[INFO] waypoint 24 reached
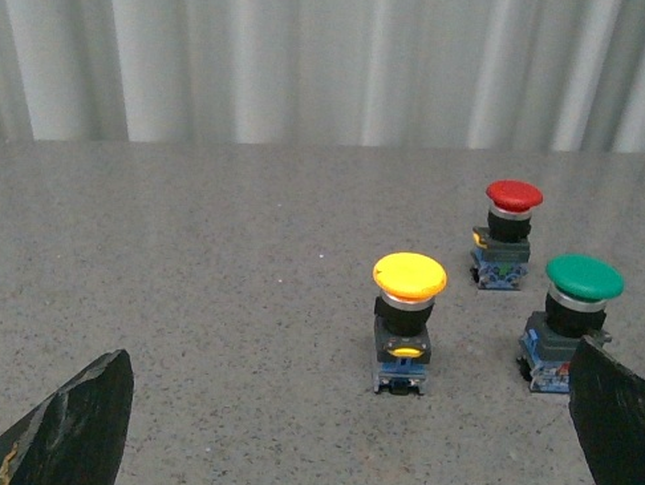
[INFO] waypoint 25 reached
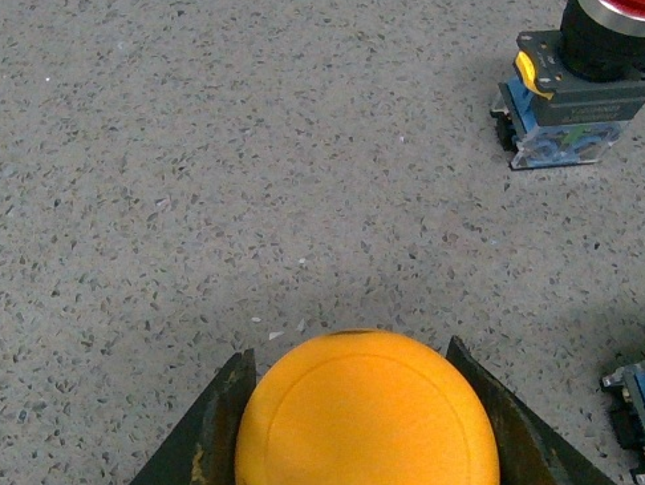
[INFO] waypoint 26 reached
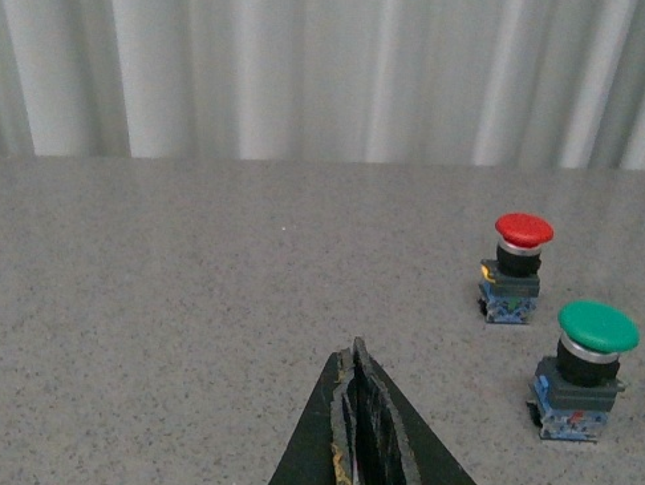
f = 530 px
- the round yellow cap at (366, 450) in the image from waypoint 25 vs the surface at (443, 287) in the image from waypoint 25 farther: surface at (443, 287) in the image from waypoint 25
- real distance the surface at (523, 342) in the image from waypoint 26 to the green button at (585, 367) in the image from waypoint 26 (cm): 10.1
